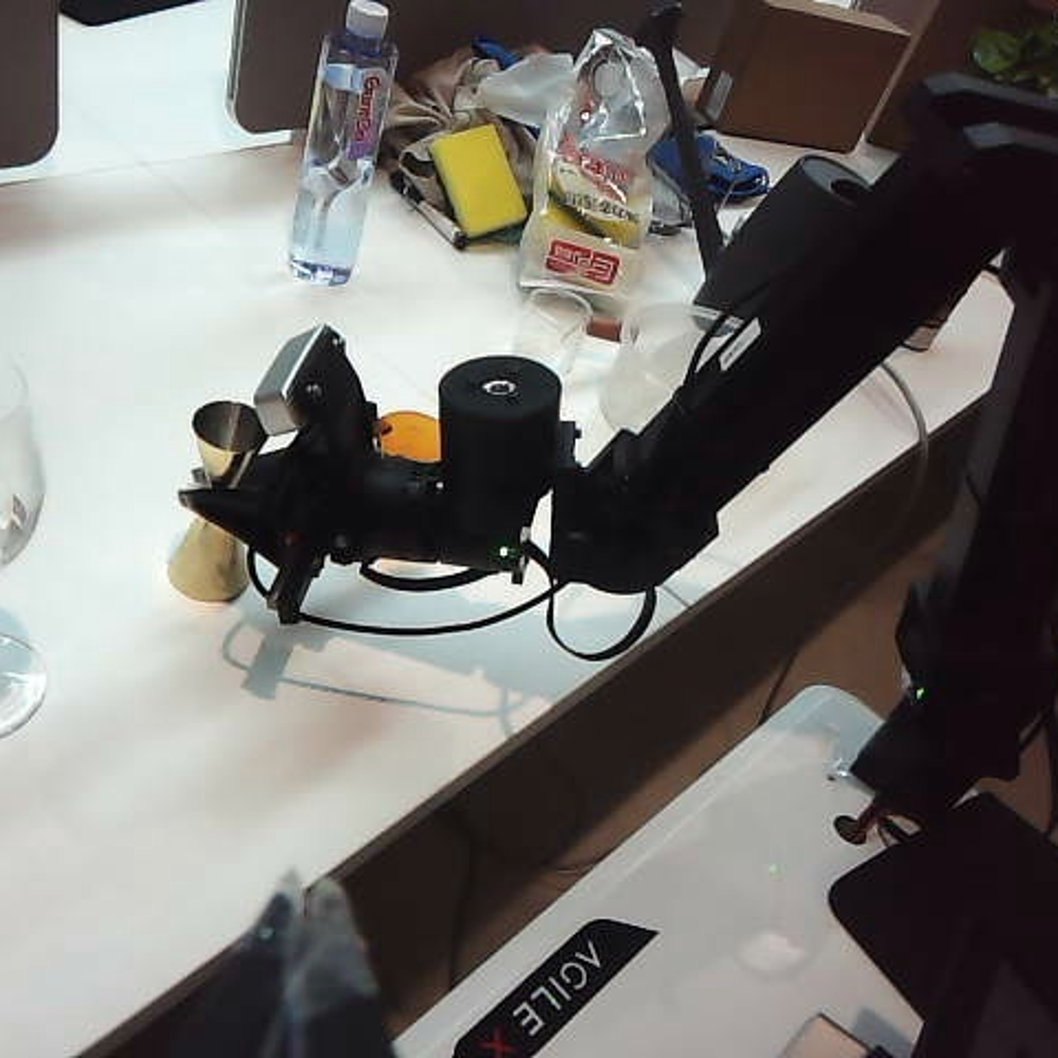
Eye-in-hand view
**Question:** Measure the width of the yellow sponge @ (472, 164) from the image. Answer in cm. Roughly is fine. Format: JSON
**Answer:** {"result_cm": 7}

